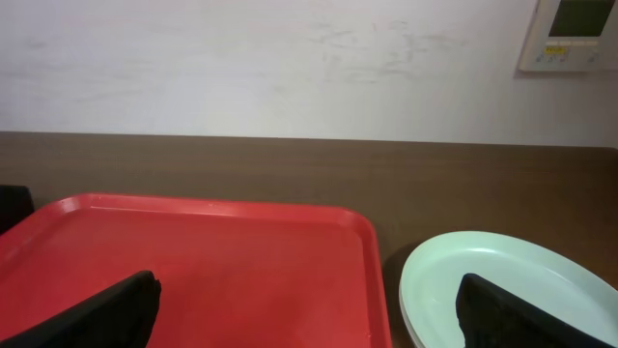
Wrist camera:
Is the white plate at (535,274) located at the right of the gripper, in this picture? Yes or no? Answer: Yes.
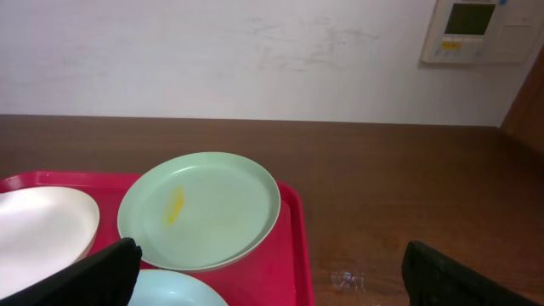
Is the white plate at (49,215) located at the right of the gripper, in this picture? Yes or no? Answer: No.
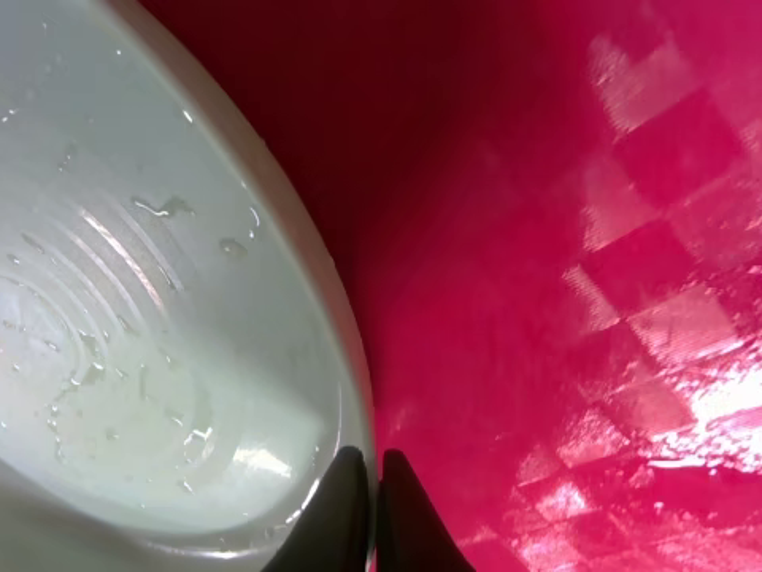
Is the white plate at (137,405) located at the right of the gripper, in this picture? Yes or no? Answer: No.
